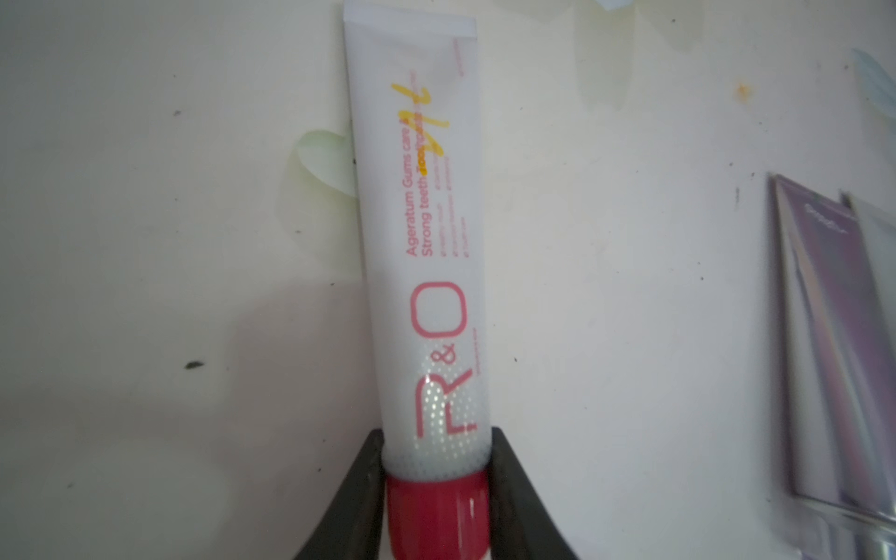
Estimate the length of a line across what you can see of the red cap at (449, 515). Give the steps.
Real span: about 2.5 cm
Edge pixels: (388, 520), (489, 513)
Apparent span = sqrt((489 - 388)^2 + (520 - 513)^2) = 101 px
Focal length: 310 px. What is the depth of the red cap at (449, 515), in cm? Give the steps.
Distance = focal length * real span / apparent span = 310 * 2.5 / 101 = 7.7 cm
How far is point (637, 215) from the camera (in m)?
0.133
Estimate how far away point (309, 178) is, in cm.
10.4
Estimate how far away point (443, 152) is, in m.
0.096
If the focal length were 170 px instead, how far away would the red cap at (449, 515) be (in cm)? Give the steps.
Distance = focal length * real span / apparent span = 170 * 2.5 / 101 = 4.2 cm
